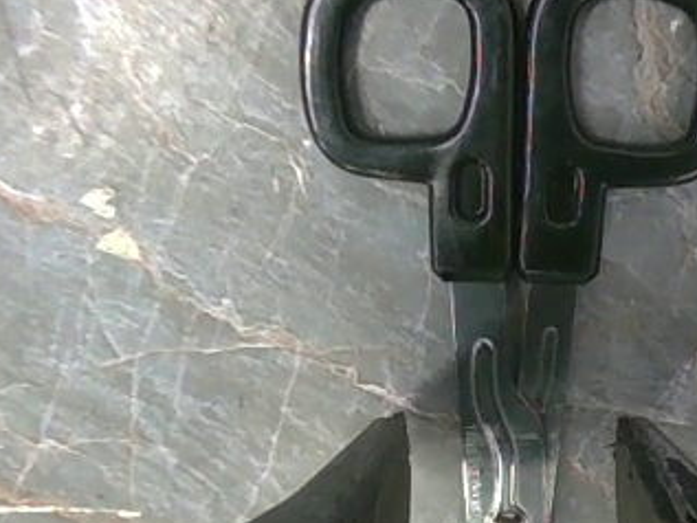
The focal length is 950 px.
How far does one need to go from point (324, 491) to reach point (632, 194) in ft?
0.214

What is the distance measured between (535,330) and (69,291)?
0.075m

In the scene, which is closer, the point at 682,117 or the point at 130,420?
the point at 682,117

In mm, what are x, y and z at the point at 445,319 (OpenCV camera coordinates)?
(16, 9, 151)

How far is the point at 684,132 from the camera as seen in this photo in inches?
5.30

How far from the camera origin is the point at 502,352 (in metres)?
0.149

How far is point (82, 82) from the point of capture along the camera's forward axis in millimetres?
151

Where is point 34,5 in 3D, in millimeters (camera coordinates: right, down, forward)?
(-44, -36, 150)

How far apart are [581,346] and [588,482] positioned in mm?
25

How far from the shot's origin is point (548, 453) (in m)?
0.154

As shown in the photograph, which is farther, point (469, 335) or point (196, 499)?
point (196, 499)

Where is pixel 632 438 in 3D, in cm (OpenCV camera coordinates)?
(3.9, 2.4, 12.5)

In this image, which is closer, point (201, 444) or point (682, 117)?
point (682, 117)

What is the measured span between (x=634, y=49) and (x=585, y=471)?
69mm

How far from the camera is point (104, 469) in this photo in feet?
0.562

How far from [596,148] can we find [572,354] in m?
0.034

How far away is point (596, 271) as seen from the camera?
141 millimetres

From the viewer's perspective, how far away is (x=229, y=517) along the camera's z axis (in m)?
0.170

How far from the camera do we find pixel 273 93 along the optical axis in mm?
146

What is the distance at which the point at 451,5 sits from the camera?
13.7 centimetres
